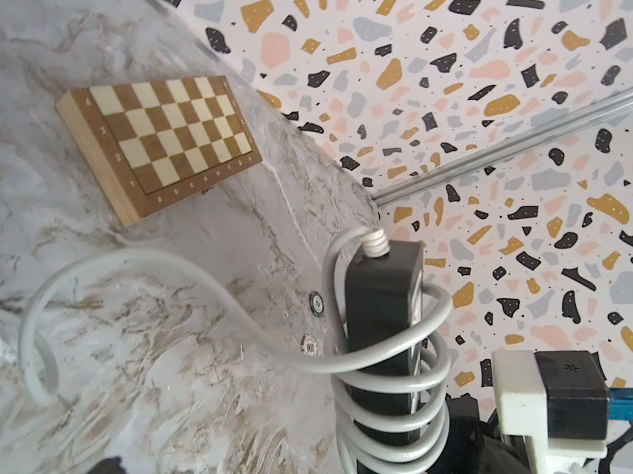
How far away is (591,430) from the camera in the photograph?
17.5 cm

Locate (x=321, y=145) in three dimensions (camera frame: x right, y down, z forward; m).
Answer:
(0.008, -0.180, 0.838)

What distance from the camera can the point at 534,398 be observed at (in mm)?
183

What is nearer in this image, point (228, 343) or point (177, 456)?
point (177, 456)

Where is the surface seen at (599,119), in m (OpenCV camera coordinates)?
(0.582, -0.225, 0.832)

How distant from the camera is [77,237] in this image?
0.345m

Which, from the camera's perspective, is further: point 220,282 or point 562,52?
point 562,52

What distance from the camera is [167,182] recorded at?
410 millimetres

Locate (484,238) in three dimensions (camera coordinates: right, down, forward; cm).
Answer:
(37.2, 0.5, 87.9)

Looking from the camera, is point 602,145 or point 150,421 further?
point 602,145

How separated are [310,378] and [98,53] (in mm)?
468

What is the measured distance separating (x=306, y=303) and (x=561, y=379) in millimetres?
451

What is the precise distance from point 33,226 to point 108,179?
0.076 m

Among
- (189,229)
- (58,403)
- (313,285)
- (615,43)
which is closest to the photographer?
(58,403)

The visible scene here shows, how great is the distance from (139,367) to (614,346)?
0.792m

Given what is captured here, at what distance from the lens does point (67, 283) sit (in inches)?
12.90

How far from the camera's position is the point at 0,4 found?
34.5 cm

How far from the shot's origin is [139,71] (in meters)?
0.460

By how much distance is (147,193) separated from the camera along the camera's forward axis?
385 millimetres

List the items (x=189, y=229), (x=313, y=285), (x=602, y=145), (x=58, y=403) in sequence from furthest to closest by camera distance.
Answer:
(x=602, y=145), (x=313, y=285), (x=189, y=229), (x=58, y=403)

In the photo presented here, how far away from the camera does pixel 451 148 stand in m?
0.910

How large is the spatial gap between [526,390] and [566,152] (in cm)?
82.3

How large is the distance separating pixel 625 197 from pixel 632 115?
0.540 feet
